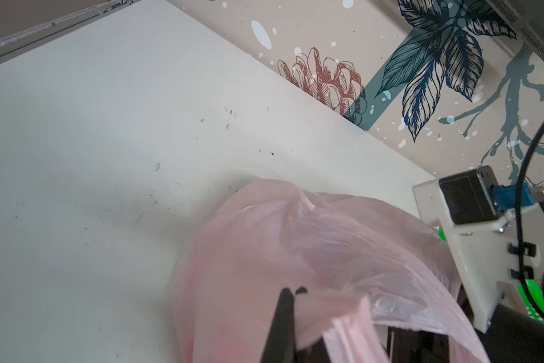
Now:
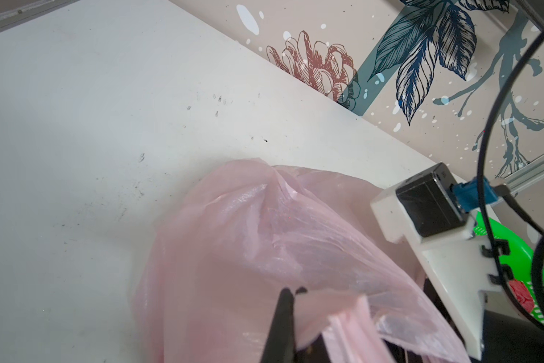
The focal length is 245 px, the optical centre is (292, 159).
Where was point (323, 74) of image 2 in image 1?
[331, 89]
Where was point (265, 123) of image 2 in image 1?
[272, 136]
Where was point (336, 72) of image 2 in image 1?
[344, 88]
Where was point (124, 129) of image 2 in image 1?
[142, 140]
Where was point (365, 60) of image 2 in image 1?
[372, 77]
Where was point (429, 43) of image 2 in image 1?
[437, 65]
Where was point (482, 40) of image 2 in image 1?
[489, 64]
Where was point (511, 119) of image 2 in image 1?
[517, 142]
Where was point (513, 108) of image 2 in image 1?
[519, 131]
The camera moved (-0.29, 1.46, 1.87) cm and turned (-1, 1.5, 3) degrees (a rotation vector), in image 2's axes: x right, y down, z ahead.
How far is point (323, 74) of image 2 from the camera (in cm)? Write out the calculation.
Match in image 1: (331, 89)
Lens distortion: small
With the camera's turn undone = (331, 89) rotated by (1, -1.5, -3) degrees = (321, 83)
Shift in y = 83 - 74 = 9 px, too small to triangulate
Depth: about 61.8 cm
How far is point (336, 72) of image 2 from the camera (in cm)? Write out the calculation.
Match in image 1: (344, 88)
Lens distortion: small, but non-square pixels can throw off triangulation
Depth: about 61.6 cm
